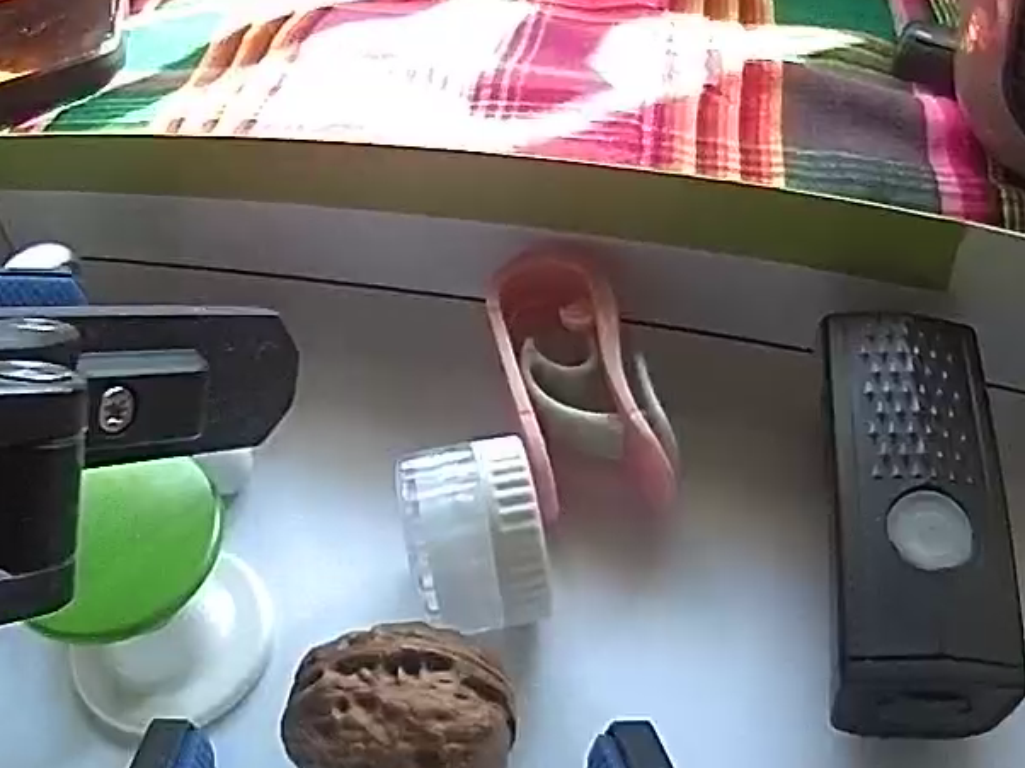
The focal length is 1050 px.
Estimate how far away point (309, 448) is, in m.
0.183
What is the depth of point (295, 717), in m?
0.132
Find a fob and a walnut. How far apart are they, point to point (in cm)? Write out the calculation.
Fob: pixel (923, 537), depth ~ 13.0 cm
Walnut: pixel (394, 714), depth ~ 12.5 cm
Gap in the image plane ~ 7.5 cm
Depth gap = 13.0 - 12.5 = 0.5 cm
Straight-line distance = sqrt(gap in the image plane**2 + depth gap**2) = sqrt(7.5**2 + 0.5**2) = 7.5 cm
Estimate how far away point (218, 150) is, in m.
0.190
